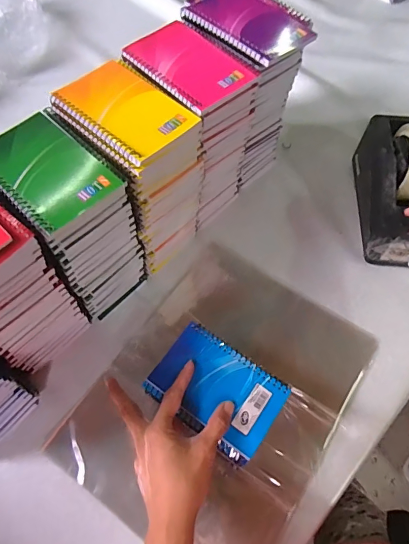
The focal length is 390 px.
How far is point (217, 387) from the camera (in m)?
0.408
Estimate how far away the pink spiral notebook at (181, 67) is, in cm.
42.7
